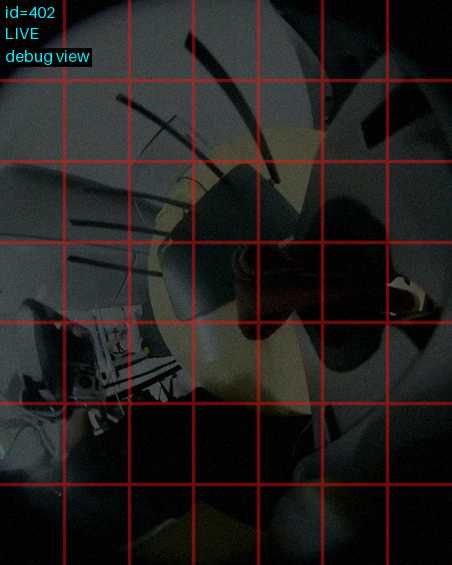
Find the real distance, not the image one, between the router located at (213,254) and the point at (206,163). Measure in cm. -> 14.9 centimetres
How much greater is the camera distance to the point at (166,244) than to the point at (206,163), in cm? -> 8.7 centimetres
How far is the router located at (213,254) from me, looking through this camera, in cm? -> 19.5 centimetres
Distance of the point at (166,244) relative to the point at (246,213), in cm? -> 17.3 centimetres
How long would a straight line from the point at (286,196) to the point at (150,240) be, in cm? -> 68.5 centimetres
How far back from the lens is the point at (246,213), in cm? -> 16.7 centimetres
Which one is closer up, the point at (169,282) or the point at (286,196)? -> the point at (286,196)
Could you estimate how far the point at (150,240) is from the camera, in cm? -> 64.8 centimetres
